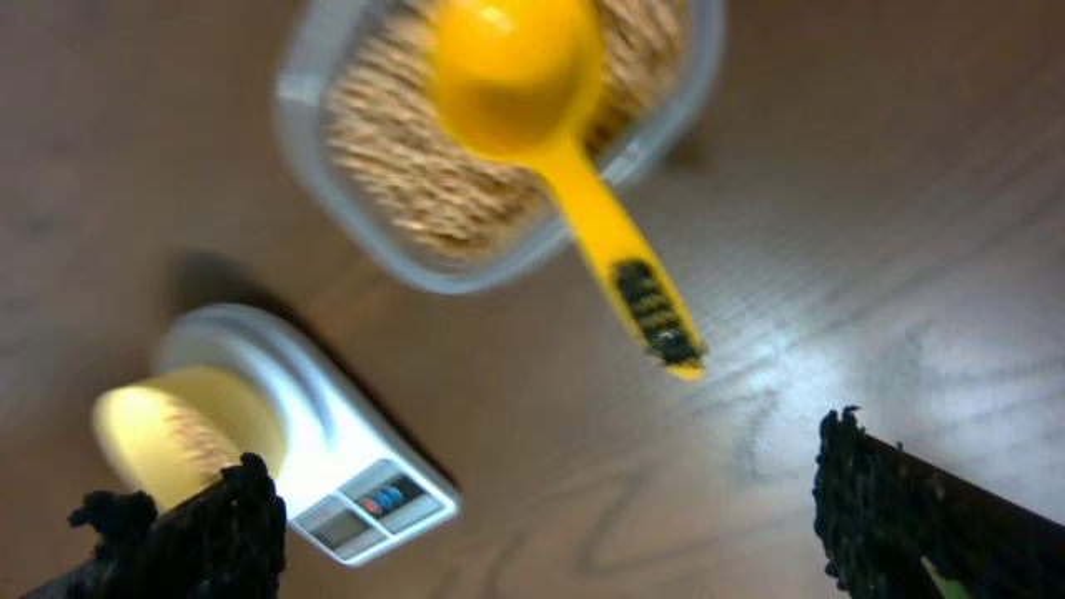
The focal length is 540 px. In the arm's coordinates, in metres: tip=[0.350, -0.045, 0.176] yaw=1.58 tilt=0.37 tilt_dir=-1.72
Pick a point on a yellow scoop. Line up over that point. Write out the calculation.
Yellow scoop: pixel (520, 59)
Where the gripper would land: (640, 289)
Offset right in the picture ~ -0.054 m
Offset up in the picture ~ 0.077 m
Picture right, in the arm's axes = (cos(yaw), sin(yaw)) = (cos(1.58), sin(1.58)) = (-0.009, 1.000)
Picture up, in the arm's axes = (-sin(yaw), cos(yaw)) = (-1.000, -0.009)
Move = offset right * picture right + offset up * picture up = -0.054 * (-0.009, 1.000) + 0.077 * (-1.000, -0.009) = (-0.077, -0.055) m
New position = tip + move = (0.350, -0.045) + (-0.077, -0.055) = (0.273, -0.100) m
Length of the move = sqrt((-0.077)**2 + (-0.055)**2) = 0.095 m
Lined up to begin with (within 0.02 m)? 0.095 >= 0.02, so no
